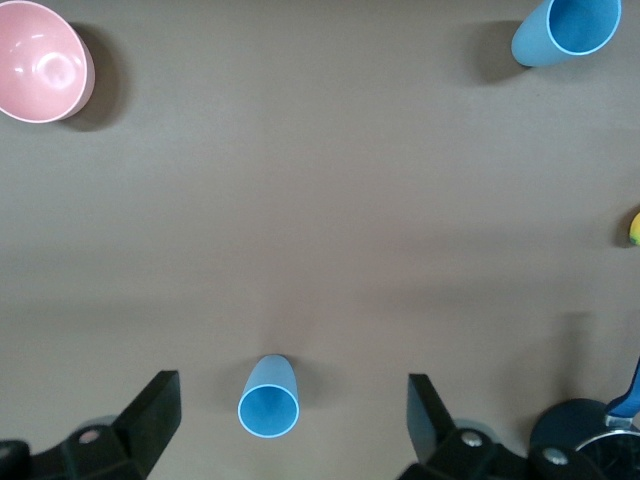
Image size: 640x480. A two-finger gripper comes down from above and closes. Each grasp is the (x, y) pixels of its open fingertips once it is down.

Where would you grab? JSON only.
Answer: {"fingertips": [[238, 393], [303, 405]]}

